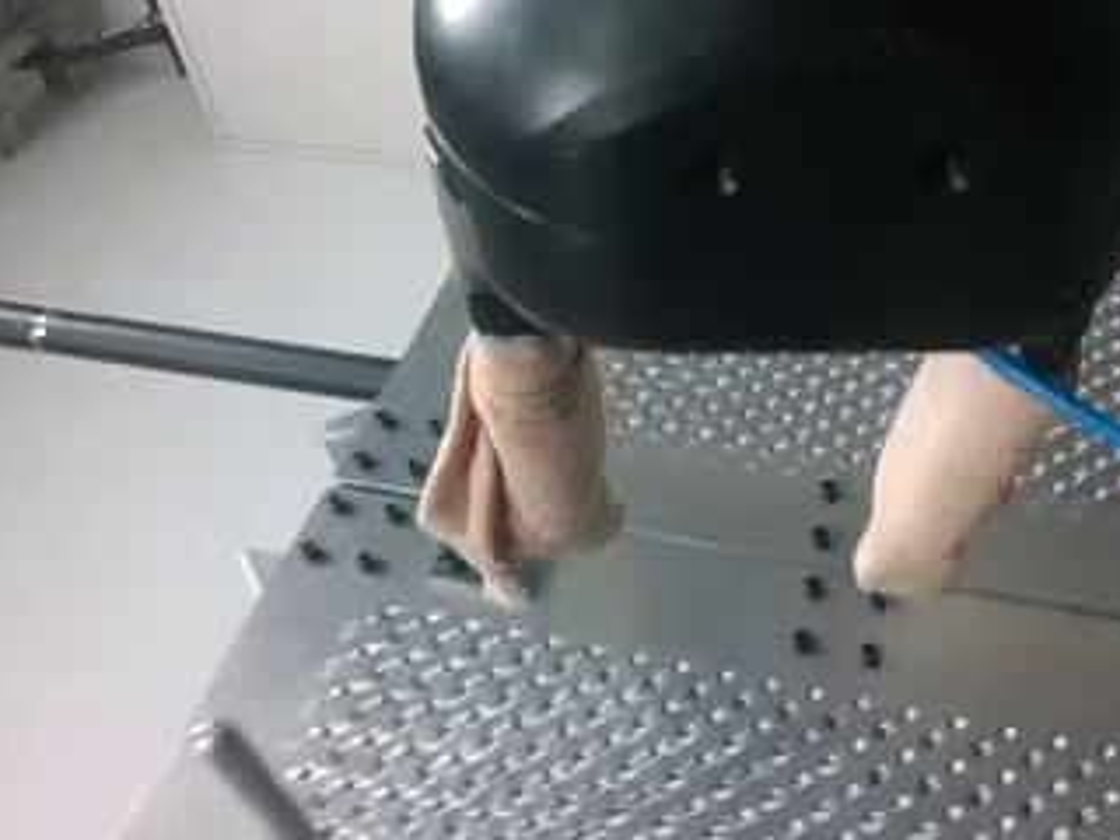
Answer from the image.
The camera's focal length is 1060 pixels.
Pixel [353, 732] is 0 cm above the table.
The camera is 42 cm above the table.
